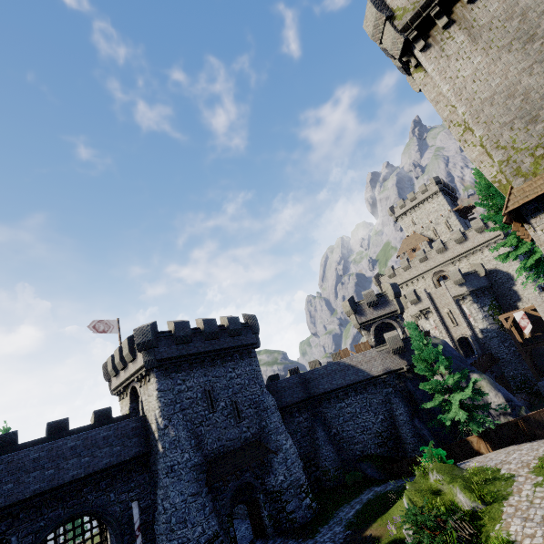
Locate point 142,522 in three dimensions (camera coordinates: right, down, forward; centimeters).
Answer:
(-885, 1724, 1978)

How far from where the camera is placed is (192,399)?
2253cm

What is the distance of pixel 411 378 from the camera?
91.5 ft

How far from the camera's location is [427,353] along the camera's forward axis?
77.4 ft

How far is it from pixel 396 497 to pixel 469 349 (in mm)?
31905

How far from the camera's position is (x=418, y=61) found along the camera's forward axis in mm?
16520

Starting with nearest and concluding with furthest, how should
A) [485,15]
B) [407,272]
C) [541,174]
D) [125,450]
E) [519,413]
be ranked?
1. [541,174]
2. [485,15]
3. [125,450]
4. [519,413]
5. [407,272]

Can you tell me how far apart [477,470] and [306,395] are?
1700cm

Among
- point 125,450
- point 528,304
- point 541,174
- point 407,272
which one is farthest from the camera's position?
point 407,272

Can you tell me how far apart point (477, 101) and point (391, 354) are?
22.7 meters

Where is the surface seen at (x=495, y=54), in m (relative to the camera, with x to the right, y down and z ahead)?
(9.94, -9.64, 12.97)

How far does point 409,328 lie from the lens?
82.8ft

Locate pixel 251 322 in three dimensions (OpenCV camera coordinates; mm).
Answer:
(-1945, 5052, 28857)

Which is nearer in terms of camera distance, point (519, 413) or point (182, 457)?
point (182, 457)

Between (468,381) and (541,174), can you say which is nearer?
(541,174)

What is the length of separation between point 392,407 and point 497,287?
26.8 metres

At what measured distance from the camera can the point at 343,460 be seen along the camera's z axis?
28345mm

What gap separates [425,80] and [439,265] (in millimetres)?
36891

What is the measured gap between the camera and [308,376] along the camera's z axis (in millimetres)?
31168

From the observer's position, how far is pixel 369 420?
28508 mm

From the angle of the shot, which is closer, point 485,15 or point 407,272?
point 485,15

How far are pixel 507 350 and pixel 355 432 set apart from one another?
24.7 metres

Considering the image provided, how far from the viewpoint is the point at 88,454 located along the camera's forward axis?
19.5m
